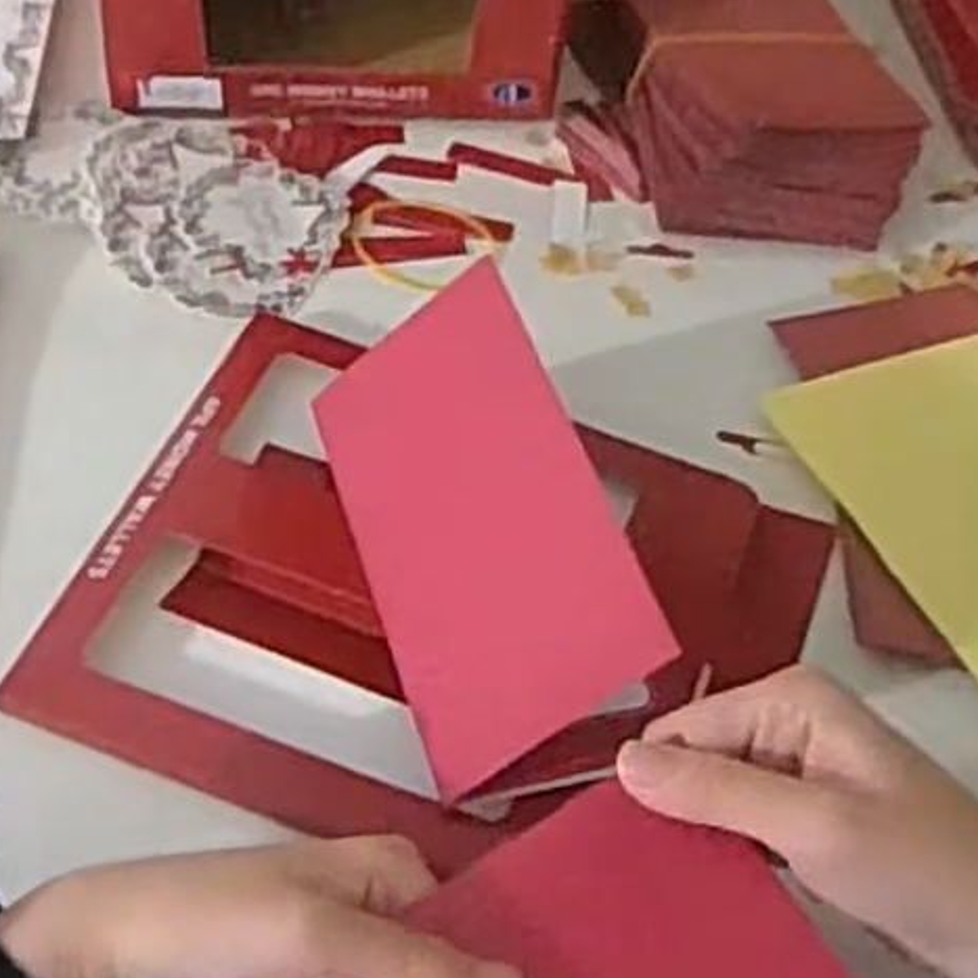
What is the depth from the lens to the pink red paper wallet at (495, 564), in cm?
47.3
